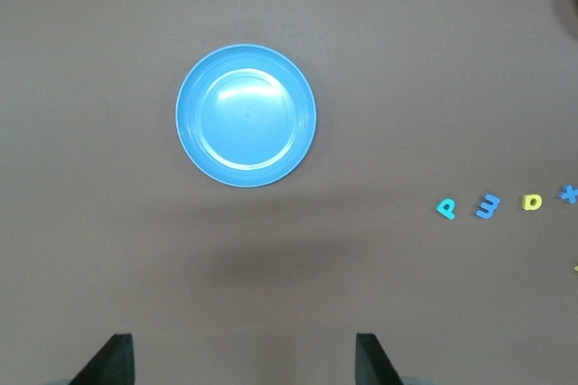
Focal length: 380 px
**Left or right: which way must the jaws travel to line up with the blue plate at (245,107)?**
Left, judging by the image.

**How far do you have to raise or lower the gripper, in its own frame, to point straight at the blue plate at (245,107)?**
Move the gripper 0.161 metres up.

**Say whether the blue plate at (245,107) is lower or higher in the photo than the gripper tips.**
In the photo, the blue plate at (245,107) appears higher than the gripper tips.

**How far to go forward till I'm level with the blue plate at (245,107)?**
0.395 metres ahead.

